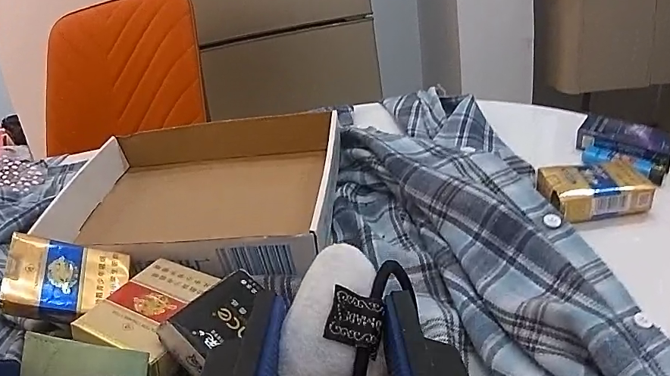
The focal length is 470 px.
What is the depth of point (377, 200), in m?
0.364
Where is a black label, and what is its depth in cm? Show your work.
Position in the image: (355, 317)
Opposite edges: (347, 344), (363, 297)
Size in the image = √((363 - 347)² + (344 - 297)²) = 50 px
Physical size ≈ 1.2 cm
Distance from the camera = focal length × physical size / size in the image = 470 × 1.2 / 50 = 11.3 cm
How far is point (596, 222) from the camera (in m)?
0.300
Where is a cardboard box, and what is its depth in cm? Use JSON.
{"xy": [217, 197], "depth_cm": 39.3}
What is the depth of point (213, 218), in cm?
36.9
